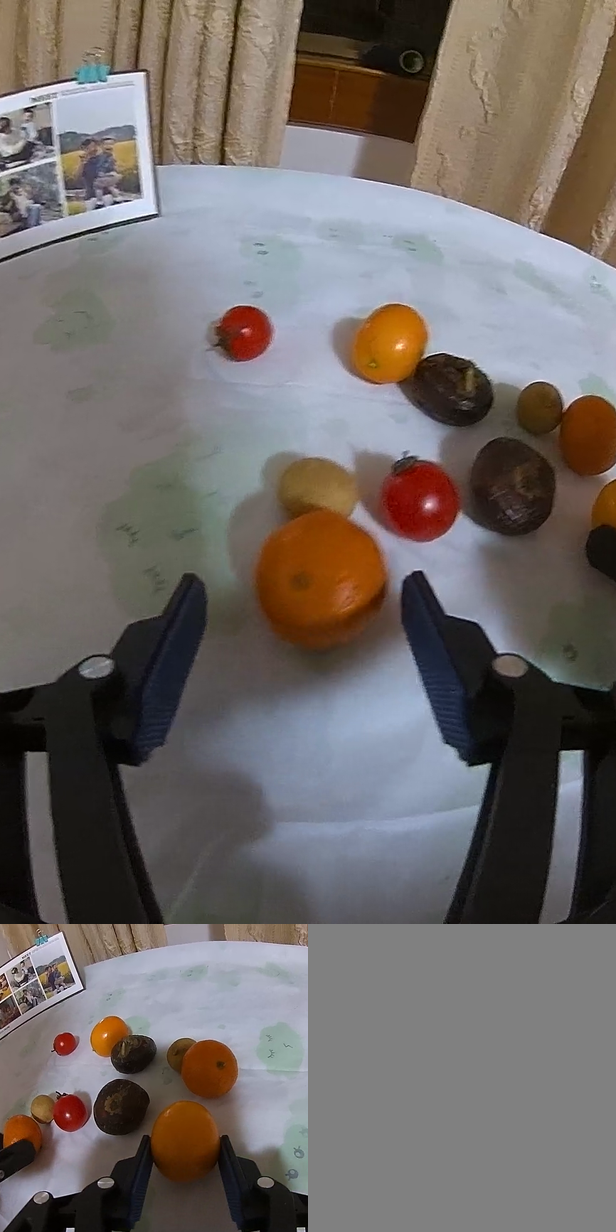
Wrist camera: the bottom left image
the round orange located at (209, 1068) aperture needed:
0.04 metres
